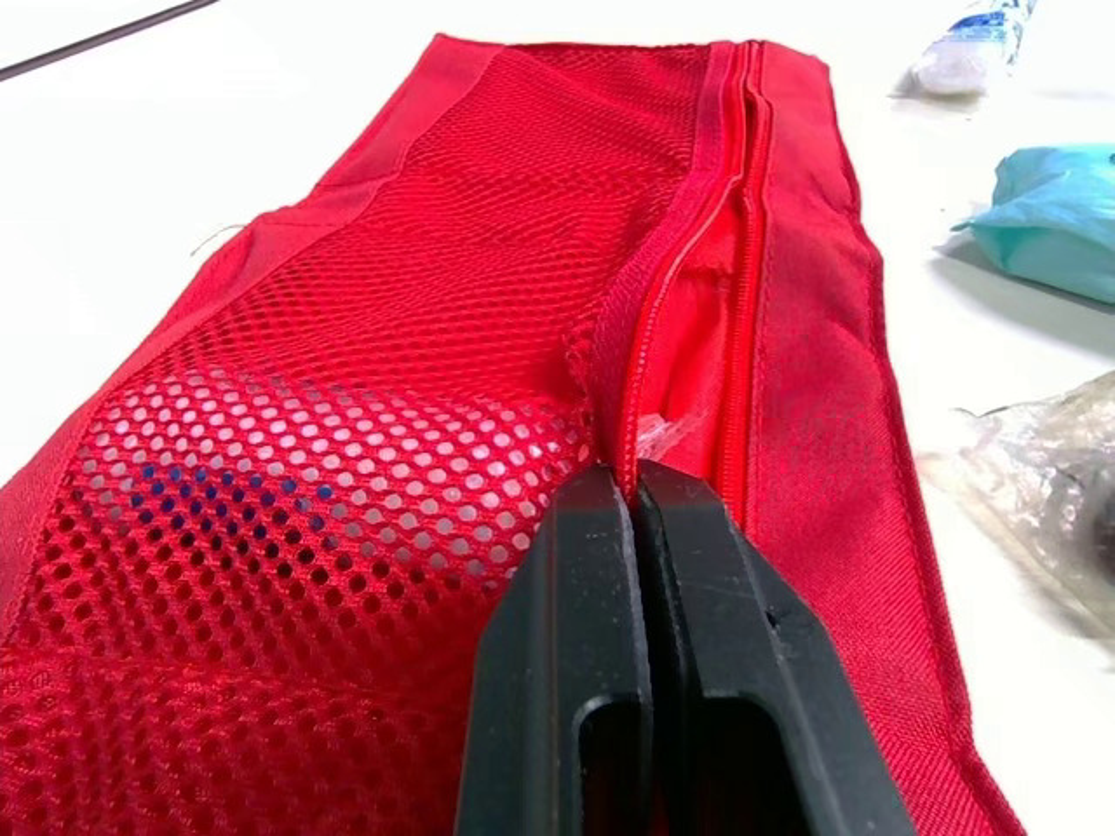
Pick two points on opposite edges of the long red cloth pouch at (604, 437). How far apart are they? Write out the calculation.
True span ≈ 16.8 cm
Opposite edges: (54, 437), (903, 437)
Span in pixels = 903 − 54 = 849 px
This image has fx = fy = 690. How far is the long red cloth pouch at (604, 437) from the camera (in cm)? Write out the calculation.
Distance from the camera = focal length × true span / span in pixels = 690 × 16.8 / 849 = 13.7 cm
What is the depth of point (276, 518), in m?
0.105
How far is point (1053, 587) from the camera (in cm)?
13.2
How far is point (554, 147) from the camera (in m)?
0.190
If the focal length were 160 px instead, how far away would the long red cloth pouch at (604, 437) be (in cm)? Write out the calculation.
Distance from the camera = focal length × true span / span in pixels = 160 × 16.8 / 849 = 3.2 cm
